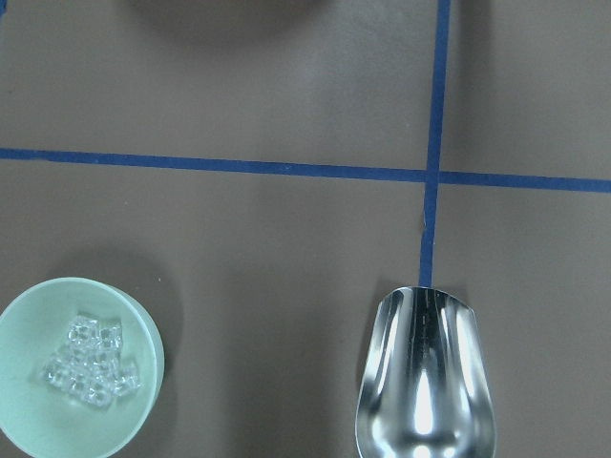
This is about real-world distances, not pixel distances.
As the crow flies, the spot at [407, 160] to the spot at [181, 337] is 9.4 inches.
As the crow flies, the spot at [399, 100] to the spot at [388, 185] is 2.8 inches.
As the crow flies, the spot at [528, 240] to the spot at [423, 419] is 6.3 inches.
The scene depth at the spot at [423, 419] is 12.2 inches.
